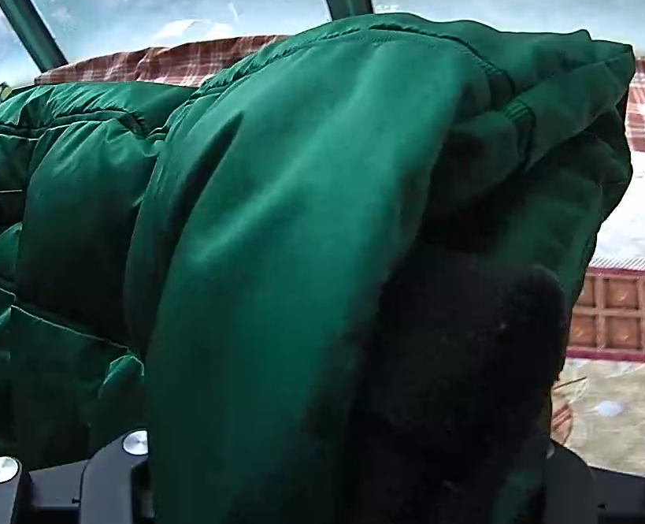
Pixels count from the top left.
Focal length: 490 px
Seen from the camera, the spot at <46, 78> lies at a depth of 73.9 centimetres.
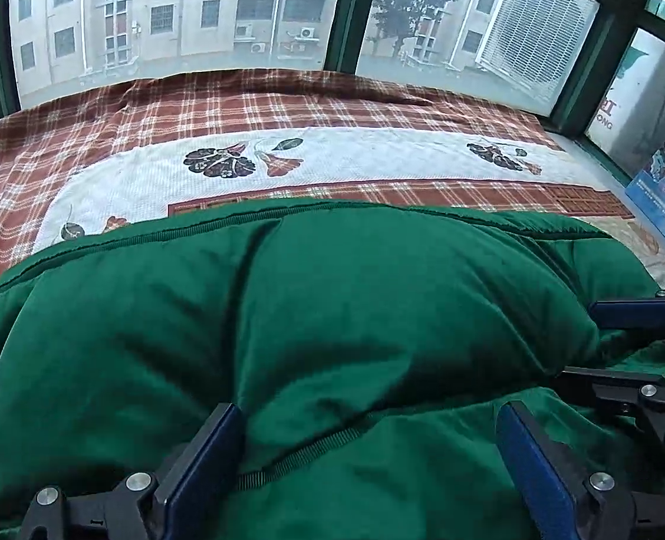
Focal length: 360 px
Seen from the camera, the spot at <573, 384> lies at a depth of 12.3 centimetres.
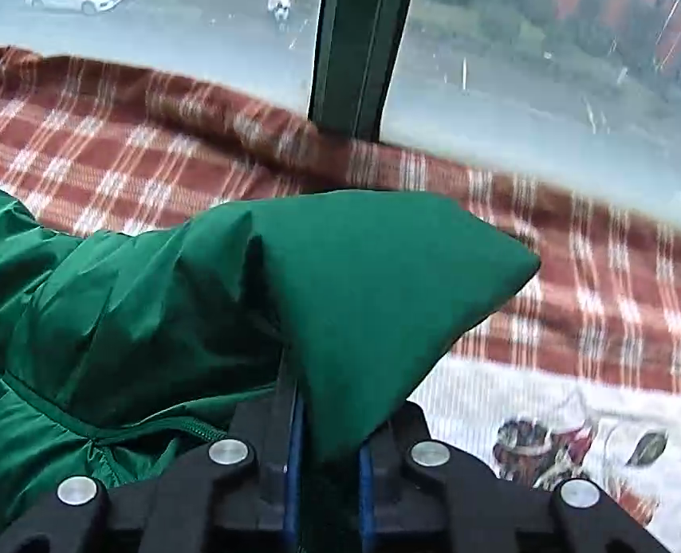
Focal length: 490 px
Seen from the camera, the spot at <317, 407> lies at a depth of 9.4 centimetres.
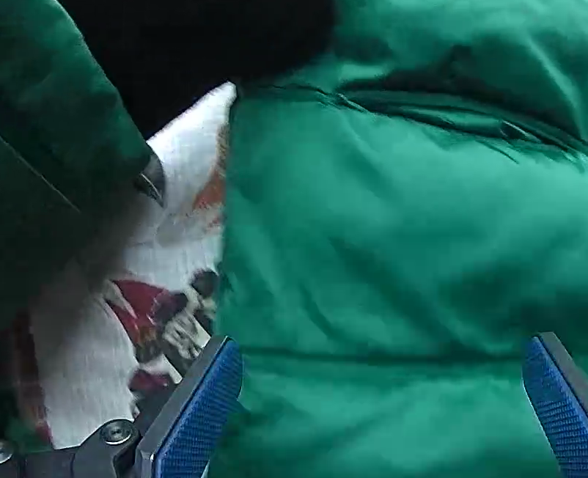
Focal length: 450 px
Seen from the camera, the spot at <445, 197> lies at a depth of 16.8 centimetres.
